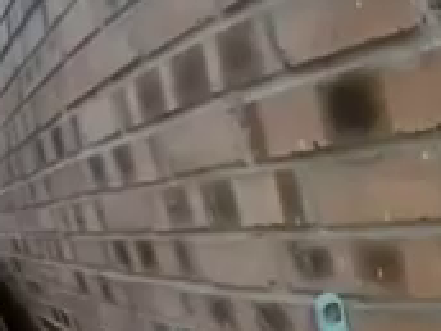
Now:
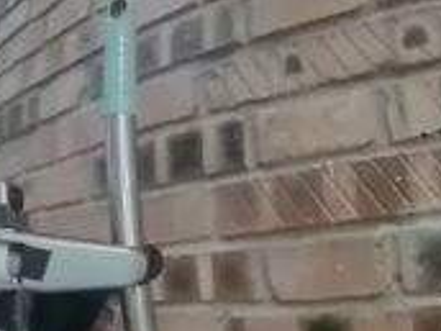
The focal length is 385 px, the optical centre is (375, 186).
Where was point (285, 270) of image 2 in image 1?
[295, 27]
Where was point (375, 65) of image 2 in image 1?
out of view
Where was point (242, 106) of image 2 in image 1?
out of view
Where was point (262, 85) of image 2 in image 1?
out of view
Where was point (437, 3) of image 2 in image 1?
out of view
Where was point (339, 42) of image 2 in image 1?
out of view
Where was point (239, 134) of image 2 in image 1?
out of view
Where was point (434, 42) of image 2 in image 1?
out of view
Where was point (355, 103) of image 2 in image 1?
out of view
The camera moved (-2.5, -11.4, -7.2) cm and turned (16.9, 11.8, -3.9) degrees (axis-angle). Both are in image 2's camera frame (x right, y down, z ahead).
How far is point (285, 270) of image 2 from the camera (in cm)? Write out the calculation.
Match in image 1: (295, 27)
Lens distortion: too large to triangulate
Depth by eye ≈ 33.4 cm
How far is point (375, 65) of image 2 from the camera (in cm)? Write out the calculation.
Match in image 1: out of view, so can't triangulate
Depth by eye ≈ 31.7 cm
